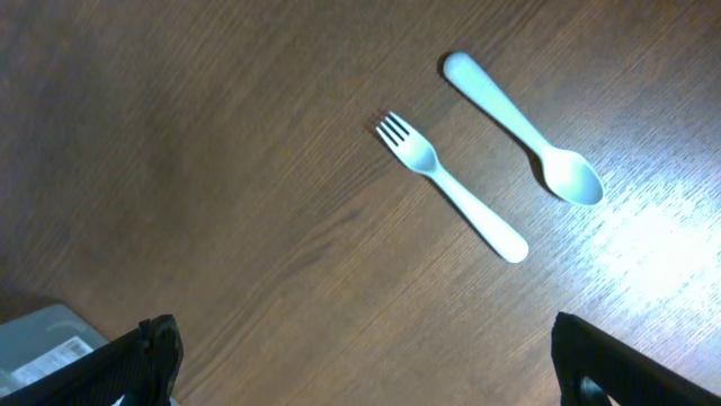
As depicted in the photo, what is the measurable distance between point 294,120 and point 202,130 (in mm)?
80

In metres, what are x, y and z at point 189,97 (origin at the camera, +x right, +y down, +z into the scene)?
(-0.141, -0.087, 0.305)

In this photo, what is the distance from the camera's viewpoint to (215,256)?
0.325 m

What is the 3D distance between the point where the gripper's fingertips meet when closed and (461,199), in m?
0.218

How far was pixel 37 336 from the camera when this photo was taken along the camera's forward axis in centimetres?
30.3

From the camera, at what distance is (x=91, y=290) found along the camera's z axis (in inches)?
13.41

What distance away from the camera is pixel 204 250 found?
1.068ft

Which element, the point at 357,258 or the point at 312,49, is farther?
the point at 357,258

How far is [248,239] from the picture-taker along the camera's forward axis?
320 mm

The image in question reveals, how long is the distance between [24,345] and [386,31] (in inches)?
15.05

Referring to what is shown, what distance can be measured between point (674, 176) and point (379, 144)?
23.4cm

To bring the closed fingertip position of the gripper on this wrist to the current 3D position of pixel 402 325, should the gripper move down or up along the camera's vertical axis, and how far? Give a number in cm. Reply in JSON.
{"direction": "down", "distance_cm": 7.4}

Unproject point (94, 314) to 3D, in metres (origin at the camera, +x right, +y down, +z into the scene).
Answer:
(-0.250, 0.107, 0.344)

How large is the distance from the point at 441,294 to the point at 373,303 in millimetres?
59

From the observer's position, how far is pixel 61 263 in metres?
0.339

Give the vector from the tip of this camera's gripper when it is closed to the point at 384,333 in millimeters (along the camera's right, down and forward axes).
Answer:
(25, 82, 229)

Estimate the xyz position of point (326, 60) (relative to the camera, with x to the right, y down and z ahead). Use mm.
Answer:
(-25, -113, 292)

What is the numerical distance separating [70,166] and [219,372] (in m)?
0.231

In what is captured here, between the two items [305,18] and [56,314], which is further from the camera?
[56,314]

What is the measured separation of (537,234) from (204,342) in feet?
1.025

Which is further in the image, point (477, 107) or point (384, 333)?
point (384, 333)

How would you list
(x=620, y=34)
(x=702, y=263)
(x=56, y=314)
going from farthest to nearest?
(x=56, y=314), (x=702, y=263), (x=620, y=34)

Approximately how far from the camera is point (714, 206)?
0.286 metres

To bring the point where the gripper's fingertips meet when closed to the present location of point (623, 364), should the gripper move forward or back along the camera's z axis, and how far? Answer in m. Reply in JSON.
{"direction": "back", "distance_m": 0.025}

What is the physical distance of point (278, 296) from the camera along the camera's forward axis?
0.327 m

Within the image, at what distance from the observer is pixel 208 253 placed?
325 mm

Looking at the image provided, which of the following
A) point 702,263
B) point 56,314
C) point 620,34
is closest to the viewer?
point 620,34
